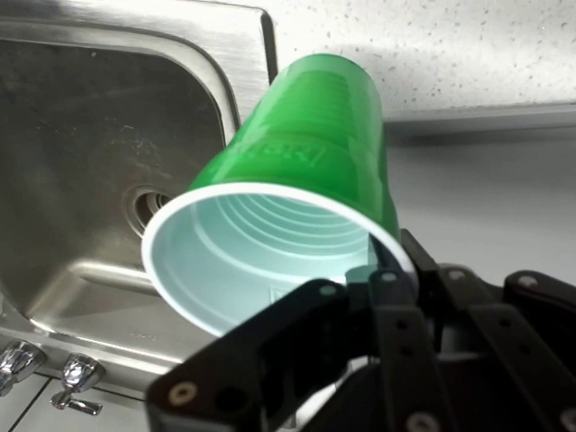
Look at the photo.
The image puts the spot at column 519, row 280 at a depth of 11.9 centimeters.
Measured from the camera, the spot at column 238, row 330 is 10.5 centimeters away.
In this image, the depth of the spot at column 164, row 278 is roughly 16.6 centimeters.
